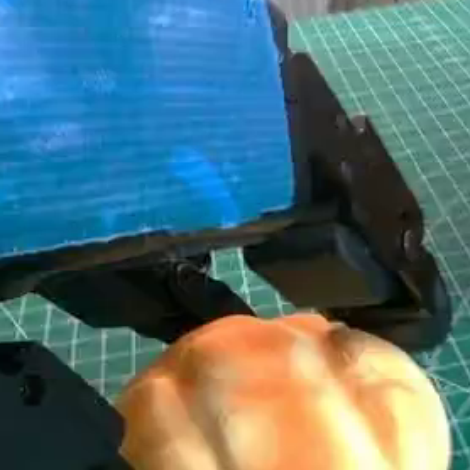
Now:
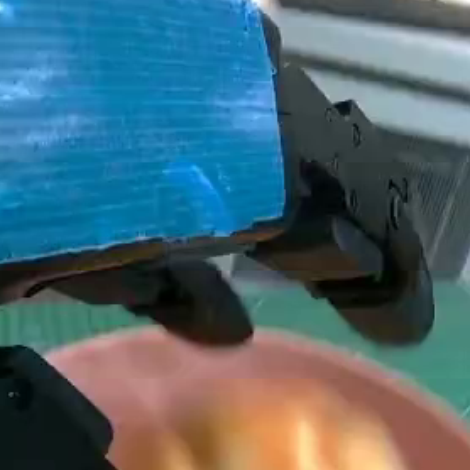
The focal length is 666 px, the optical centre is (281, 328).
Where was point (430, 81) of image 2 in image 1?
out of view
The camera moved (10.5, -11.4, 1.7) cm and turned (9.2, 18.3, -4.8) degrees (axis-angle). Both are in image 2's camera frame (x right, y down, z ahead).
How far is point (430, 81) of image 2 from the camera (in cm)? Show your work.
Same point in image 1: out of view, so can't triangulate
Estimated depth ≈ 96.8 cm
